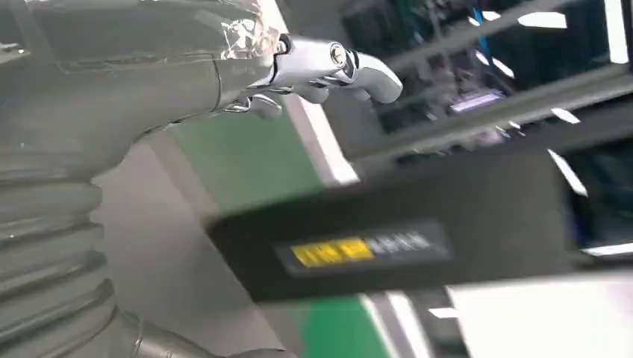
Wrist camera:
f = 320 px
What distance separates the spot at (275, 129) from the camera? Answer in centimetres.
68.5

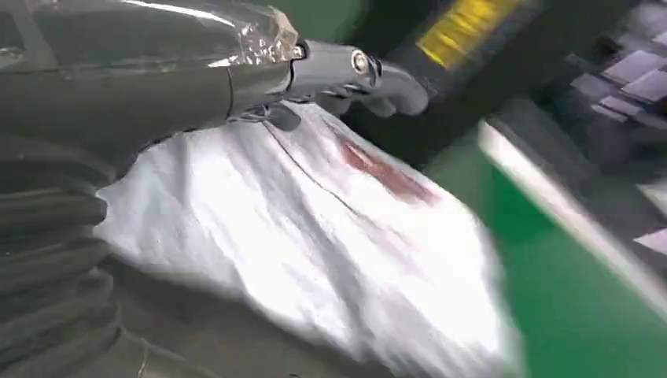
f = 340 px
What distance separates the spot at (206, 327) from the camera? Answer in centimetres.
18.4

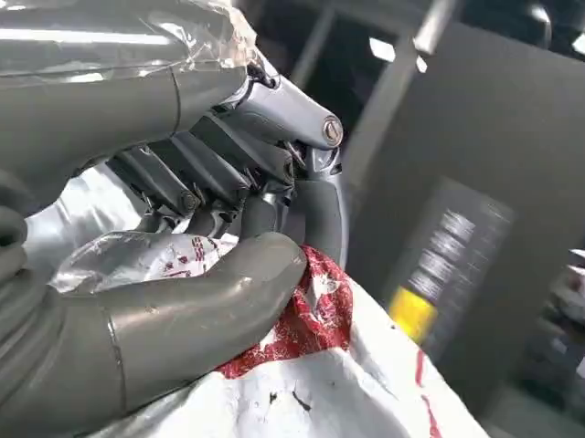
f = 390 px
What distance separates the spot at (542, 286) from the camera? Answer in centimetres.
25.3

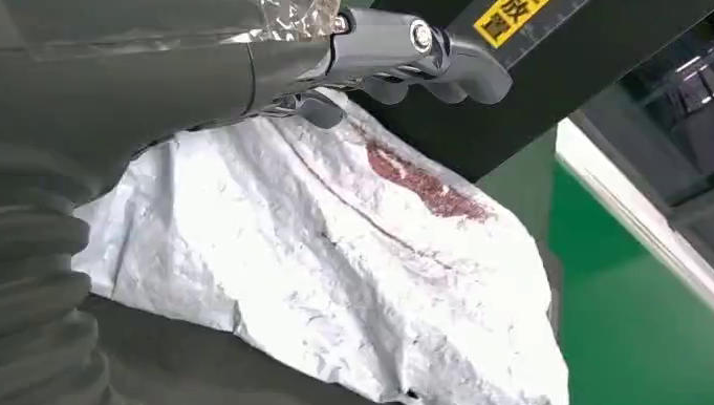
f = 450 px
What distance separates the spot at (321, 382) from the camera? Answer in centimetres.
23.4

